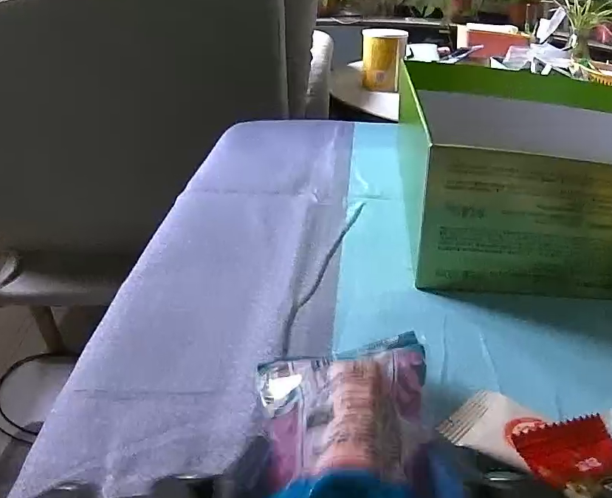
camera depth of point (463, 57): 113.1 cm.
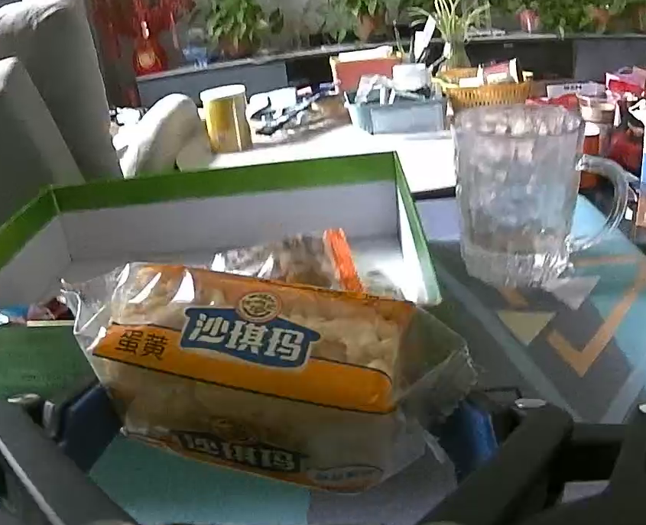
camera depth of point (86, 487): 6.4 cm.
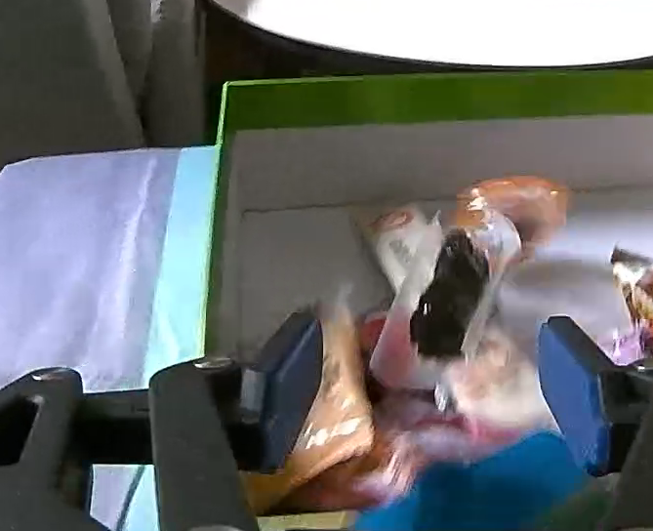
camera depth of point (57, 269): 31.4 cm.
